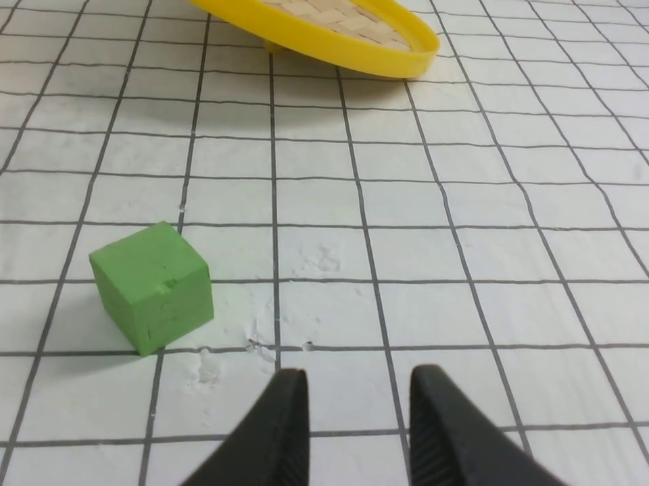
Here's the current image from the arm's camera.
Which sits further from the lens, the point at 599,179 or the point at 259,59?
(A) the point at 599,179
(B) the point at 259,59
B
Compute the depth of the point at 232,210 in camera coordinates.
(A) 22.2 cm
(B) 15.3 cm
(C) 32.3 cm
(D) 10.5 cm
C
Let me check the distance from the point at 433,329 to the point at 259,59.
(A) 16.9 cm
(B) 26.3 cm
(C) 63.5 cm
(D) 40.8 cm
B
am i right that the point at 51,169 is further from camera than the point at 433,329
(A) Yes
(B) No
A
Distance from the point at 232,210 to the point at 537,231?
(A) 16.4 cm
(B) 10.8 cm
A
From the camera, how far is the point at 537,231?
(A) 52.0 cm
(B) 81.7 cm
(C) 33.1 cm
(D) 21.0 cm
C
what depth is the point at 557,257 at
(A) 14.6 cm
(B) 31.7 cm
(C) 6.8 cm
B
